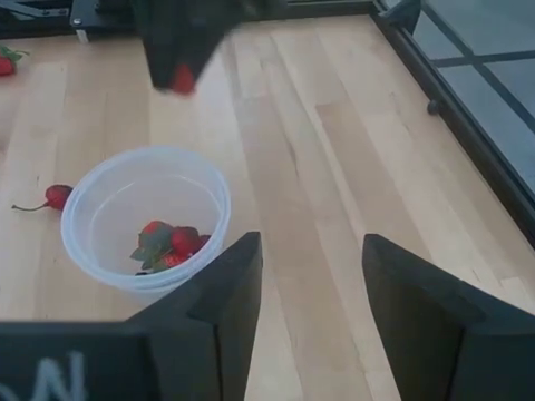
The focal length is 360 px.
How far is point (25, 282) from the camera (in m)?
0.29
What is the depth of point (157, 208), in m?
0.29
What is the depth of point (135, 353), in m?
0.04
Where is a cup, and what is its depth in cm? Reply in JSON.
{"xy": [147, 217], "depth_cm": 29.3}
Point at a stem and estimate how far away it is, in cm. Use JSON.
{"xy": [33, 209], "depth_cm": 32.7}
